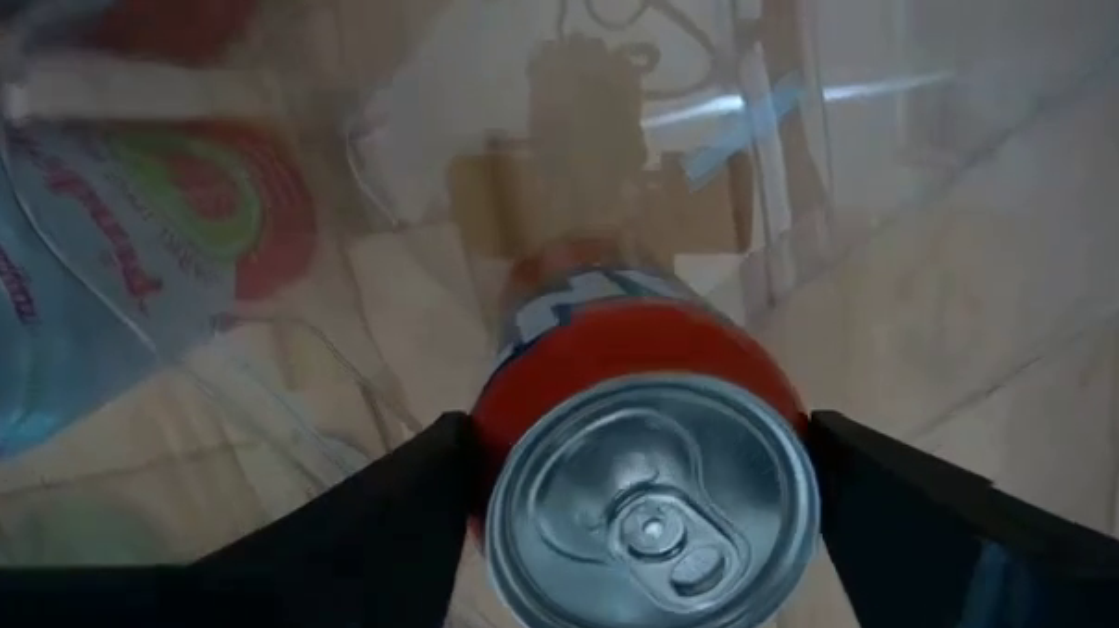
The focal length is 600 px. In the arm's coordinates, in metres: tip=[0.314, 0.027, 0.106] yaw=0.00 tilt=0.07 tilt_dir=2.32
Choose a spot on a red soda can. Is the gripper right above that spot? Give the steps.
Red soda can: at (651, 515)
Where the gripper would land: (630, 443)
Error right in the image ≈ 0.002 m
Error up in the image ≈ -0.004 m
Image right, in the arm's axes = (cos(yaw), sin(yaw)) = (cos(0.00), sin(0.00)) = (1.000, 0.000)
Image up, in the arm's axes = (-sin(yaw), cos(yaw)) = (0.000, 1.000)
Move = error right × image right + error up × image up = 0.002 × (1.000, 0.000) + (-0.004) × (0.000, 1.000) = (0.002, -0.004) m
New position = tip + move = (0.314, 0.027) + (0.002, -0.004) = (0.316, 0.023) m
Length of the move = √(0.002² + (-0.004)²) = 0.004 m
Lined up (within 0.02 m)? 0.004 < 0.02, so yes
